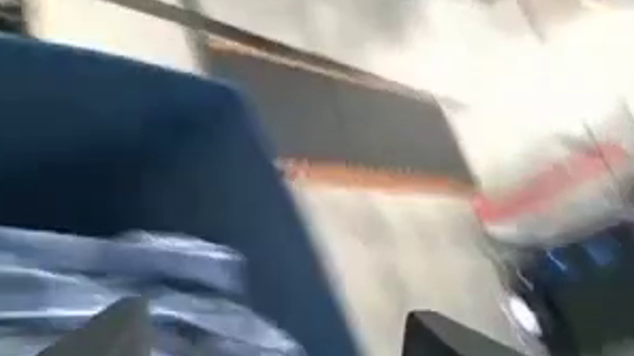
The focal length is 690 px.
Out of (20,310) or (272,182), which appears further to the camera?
(272,182)

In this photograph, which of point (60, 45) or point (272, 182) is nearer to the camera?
point (60, 45)

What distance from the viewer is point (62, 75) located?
0.355 m

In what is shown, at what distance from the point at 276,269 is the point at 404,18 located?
287.6cm

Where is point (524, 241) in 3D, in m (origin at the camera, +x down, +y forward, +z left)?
(0.234, 2.581, -0.720)

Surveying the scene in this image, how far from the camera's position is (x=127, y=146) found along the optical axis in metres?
0.433

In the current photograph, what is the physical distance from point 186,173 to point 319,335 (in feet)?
0.470

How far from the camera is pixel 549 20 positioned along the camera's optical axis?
404.2 cm

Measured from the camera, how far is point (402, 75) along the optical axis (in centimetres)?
288.4

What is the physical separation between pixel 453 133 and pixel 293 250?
101.95 inches

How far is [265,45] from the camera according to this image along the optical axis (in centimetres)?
231.5

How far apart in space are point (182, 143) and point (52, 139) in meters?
0.091

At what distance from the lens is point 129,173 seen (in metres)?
0.459

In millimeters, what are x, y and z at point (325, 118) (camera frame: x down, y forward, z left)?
(-191, 2325, -18)

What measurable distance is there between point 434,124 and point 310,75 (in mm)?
669

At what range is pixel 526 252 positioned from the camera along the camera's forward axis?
2558 millimetres

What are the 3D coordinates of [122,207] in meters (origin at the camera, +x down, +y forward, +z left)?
(0.021, 0.488, 0.141)

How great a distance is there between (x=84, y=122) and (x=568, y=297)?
88.89 inches

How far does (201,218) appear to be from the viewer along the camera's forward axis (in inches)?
18.23

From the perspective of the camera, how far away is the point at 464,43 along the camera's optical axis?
3.492 metres
